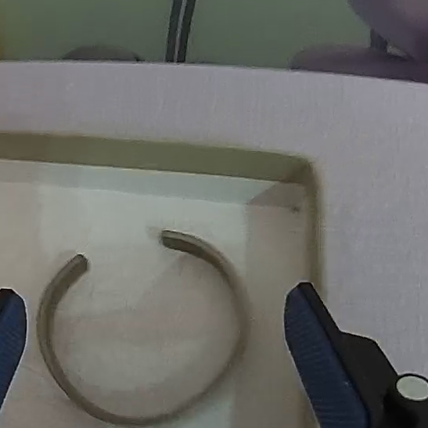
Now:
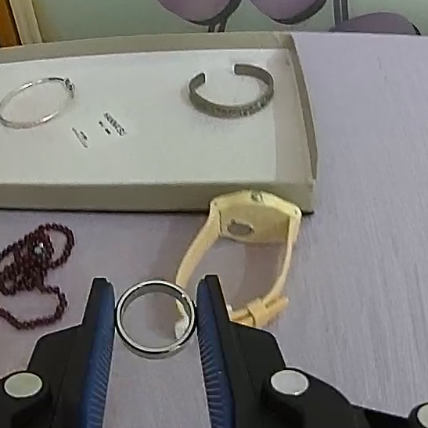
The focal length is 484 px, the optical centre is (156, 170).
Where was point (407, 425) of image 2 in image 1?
on the gripper
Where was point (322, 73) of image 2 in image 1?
[370, 245]
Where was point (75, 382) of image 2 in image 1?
on the gripper
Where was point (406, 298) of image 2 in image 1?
out of view
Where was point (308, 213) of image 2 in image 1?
out of view
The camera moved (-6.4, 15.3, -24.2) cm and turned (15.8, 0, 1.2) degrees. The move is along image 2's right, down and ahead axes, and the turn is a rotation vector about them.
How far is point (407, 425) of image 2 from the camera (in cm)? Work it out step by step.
Same point in image 1: it moves with the camera, so can't triangulate
Depth: about 6.5 cm
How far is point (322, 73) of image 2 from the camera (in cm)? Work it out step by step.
Same point in image 1: (370, 245)
Lens distortion: too large to triangulate
Depth: about 39.1 cm
